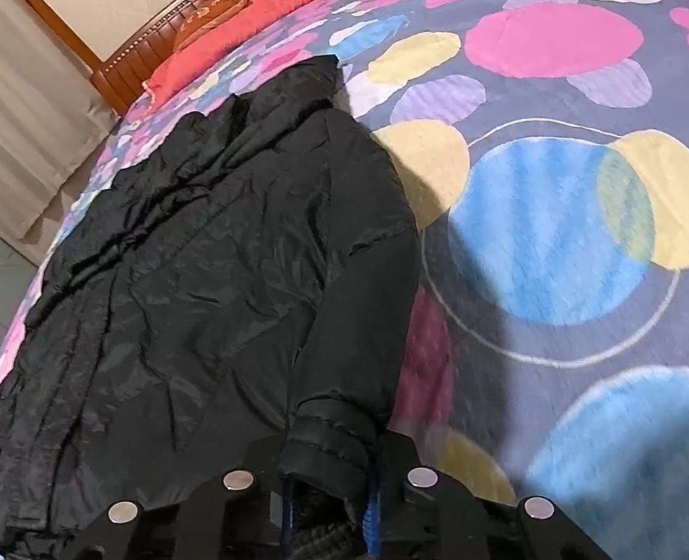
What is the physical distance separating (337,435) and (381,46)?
1.400ft

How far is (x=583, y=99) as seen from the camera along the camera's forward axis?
17.9 cm

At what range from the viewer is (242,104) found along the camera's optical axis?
36.4 centimetres

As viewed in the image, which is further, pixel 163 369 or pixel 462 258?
pixel 163 369

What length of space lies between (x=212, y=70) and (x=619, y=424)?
1.319 m

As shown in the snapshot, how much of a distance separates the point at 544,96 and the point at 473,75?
0.069 metres

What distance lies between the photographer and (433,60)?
29.3 centimetres

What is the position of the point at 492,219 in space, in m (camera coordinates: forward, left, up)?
(0.172, -0.071, 0.030)

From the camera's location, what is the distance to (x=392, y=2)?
52.8cm

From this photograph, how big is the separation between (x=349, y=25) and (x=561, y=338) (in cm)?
60.0

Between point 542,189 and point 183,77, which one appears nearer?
point 542,189

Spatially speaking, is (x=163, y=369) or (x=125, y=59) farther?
(x=125, y=59)

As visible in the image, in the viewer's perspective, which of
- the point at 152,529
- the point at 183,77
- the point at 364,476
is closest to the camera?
the point at 152,529

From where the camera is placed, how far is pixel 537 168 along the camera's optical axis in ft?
0.567

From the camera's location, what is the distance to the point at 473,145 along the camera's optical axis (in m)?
0.204

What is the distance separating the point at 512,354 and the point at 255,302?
0.135 metres

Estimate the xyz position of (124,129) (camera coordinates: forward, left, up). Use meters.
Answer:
(1.432, 0.992, 0.715)

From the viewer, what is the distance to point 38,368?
312 mm

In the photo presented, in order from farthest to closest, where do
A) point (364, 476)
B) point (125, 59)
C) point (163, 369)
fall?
point (125, 59)
point (163, 369)
point (364, 476)

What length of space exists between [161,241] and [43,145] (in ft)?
6.912

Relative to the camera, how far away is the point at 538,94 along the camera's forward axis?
20.0cm

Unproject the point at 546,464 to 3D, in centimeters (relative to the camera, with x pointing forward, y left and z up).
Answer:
(10.0, -6.7, -5.8)

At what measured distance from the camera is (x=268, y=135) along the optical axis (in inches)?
11.85
